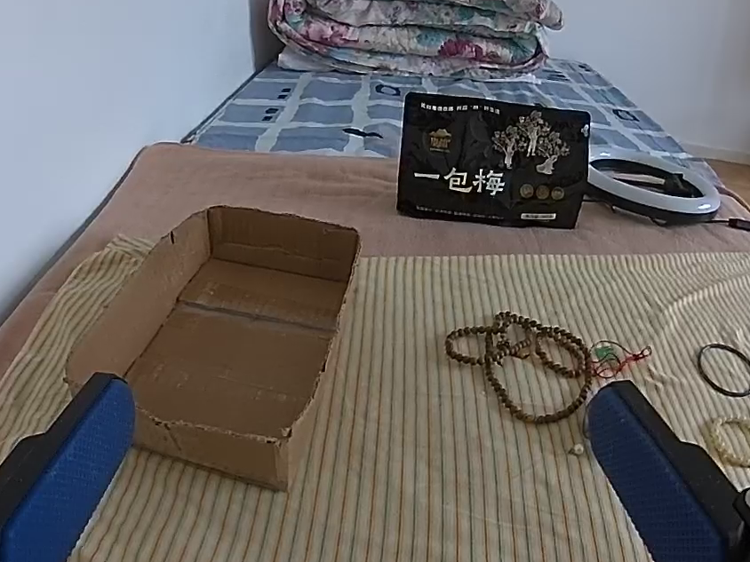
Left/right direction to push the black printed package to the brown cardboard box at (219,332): left.
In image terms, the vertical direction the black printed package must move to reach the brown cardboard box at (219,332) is down.
